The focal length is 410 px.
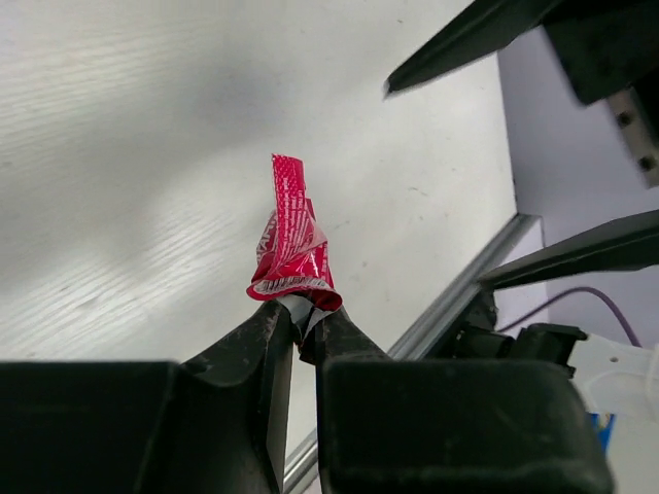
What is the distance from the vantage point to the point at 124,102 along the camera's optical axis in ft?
0.754

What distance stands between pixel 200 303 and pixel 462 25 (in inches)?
8.77

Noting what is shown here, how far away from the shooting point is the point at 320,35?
32.0 centimetres

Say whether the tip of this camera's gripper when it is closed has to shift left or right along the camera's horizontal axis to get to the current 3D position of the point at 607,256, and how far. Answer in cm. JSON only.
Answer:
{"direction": "right", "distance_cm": 9.7}

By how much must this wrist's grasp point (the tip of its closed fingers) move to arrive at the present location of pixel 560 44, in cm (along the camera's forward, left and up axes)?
(1.8, -10.5, 10.3)

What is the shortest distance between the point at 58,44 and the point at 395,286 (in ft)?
1.109

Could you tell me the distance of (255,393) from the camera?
2.33 inches

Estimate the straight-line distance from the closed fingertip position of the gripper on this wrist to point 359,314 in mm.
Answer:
250

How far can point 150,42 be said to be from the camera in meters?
0.236

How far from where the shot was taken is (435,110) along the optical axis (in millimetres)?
436

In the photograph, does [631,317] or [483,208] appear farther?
[631,317]

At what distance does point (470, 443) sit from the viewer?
3.0 cm

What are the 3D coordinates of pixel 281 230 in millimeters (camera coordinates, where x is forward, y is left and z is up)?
(115, 11, 6)

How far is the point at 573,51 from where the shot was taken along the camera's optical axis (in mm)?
164

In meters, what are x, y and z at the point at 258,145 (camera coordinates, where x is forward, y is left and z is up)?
(0.294, 0.046, 0.077)

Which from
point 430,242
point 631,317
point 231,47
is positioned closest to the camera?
point 231,47

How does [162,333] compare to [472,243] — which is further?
[472,243]

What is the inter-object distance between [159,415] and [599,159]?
67.0 centimetres

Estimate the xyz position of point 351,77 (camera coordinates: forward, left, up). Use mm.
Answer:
(348, -26, 150)

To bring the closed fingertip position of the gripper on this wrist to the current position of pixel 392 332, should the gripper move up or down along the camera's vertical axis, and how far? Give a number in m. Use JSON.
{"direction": "down", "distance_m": 0.071}

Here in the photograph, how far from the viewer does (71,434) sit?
0.030 meters

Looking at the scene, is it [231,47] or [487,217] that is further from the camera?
[487,217]

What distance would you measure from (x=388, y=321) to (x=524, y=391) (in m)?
0.400

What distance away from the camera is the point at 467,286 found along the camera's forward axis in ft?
1.734

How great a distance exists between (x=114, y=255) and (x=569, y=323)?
30.44 inches

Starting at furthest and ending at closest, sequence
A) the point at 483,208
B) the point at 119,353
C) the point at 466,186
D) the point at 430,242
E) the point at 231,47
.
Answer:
the point at 483,208
the point at 466,186
the point at 430,242
the point at 231,47
the point at 119,353

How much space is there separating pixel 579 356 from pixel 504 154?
0.952 feet
